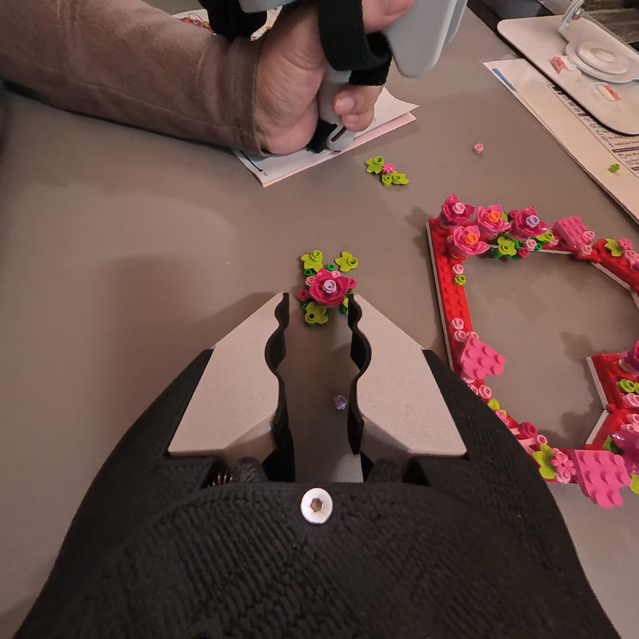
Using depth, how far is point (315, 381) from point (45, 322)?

156 mm

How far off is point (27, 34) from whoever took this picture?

The camera is 174 mm from point (27, 34).

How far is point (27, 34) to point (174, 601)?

Close to 312 mm.

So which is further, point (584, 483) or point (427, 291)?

Point (427, 291).

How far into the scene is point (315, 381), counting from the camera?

Approximately 153 mm.

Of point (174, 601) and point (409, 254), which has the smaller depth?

I'd say point (174, 601).

